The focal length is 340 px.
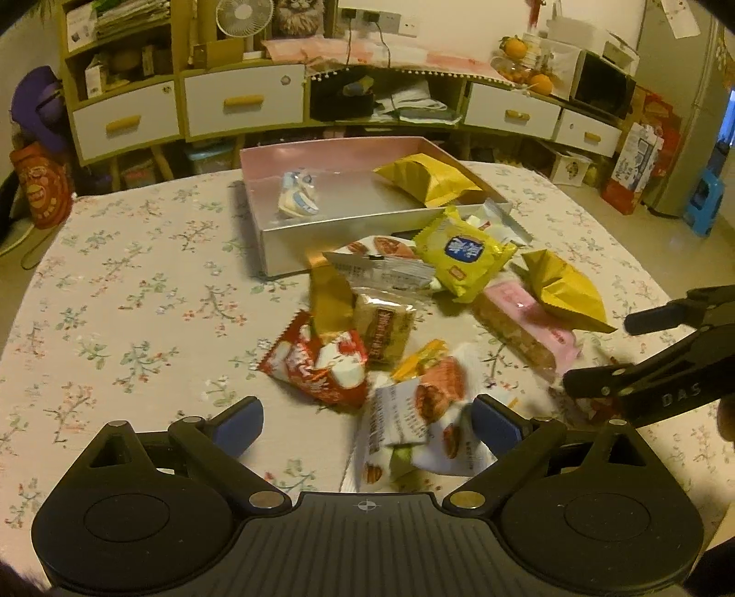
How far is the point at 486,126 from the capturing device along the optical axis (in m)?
1.10

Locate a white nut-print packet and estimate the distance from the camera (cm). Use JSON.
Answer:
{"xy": [414, 423], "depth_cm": 15.0}

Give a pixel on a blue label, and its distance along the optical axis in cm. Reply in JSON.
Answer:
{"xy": [464, 257], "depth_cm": 25.7}

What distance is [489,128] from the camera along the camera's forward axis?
3.614 feet

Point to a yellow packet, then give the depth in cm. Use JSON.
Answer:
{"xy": [427, 177], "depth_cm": 35.2}

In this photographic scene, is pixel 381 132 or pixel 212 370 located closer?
pixel 212 370

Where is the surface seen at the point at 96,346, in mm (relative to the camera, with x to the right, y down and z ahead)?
(-225, 23, 217)

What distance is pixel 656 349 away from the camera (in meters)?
0.27

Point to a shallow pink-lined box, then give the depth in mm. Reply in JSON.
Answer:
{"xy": [276, 250], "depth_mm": 263}

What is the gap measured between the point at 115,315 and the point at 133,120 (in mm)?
923

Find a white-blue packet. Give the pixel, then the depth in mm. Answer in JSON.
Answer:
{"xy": [299, 195], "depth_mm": 315}

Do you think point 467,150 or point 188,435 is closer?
point 188,435

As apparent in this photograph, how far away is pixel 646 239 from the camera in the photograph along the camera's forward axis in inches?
48.03

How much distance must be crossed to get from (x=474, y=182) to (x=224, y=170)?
970mm

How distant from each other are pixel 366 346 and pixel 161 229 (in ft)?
0.91

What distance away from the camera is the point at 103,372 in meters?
0.20

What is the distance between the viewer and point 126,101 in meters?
0.68

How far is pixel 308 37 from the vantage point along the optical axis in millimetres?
914

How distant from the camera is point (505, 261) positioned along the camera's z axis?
0.821 feet

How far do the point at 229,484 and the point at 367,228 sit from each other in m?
0.24

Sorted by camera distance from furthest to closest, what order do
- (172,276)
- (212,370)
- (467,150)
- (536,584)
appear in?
1. (467,150)
2. (172,276)
3. (212,370)
4. (536,584)

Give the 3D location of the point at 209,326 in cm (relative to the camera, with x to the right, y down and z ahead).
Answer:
(-12.3, 0.7, 24.5)
